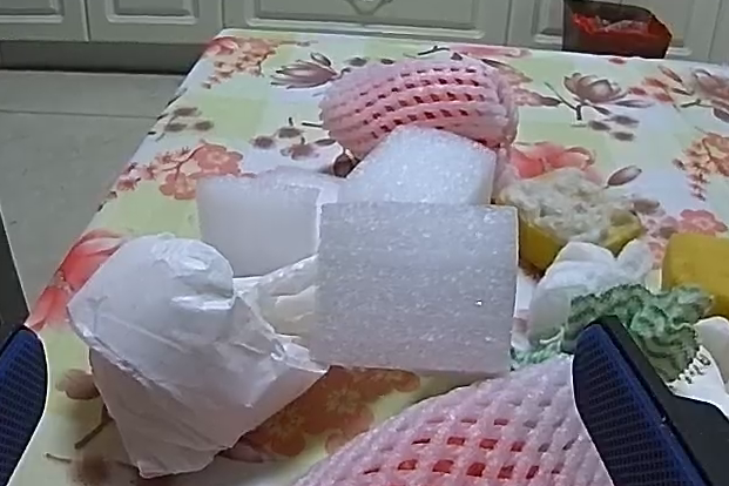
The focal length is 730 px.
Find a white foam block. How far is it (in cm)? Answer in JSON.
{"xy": [414, 283], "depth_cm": 21.5}
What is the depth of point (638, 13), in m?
1.66
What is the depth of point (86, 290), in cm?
24.5
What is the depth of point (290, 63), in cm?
55.1
